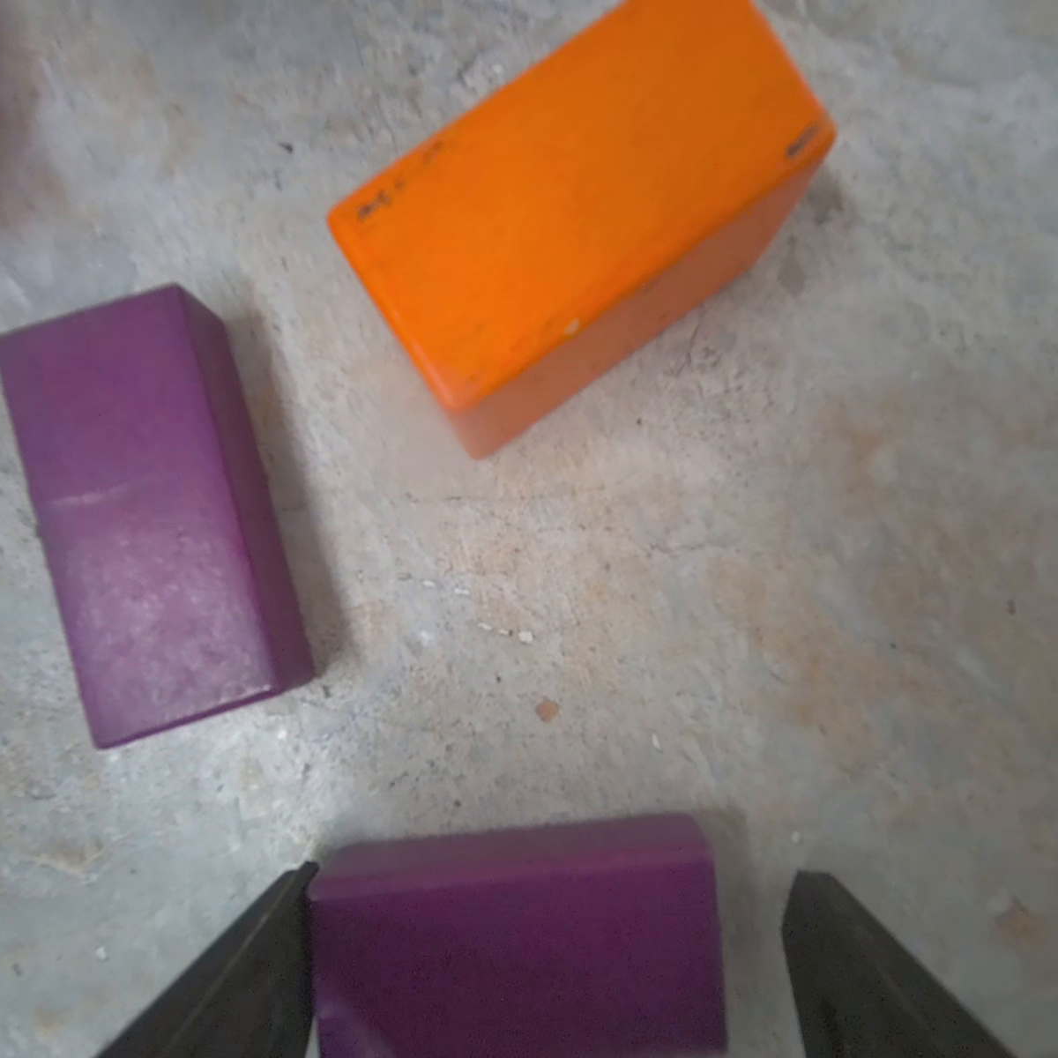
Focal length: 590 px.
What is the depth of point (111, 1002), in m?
0.098
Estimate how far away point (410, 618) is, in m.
0.101
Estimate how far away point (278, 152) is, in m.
0.103
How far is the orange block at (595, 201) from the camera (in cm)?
7.2
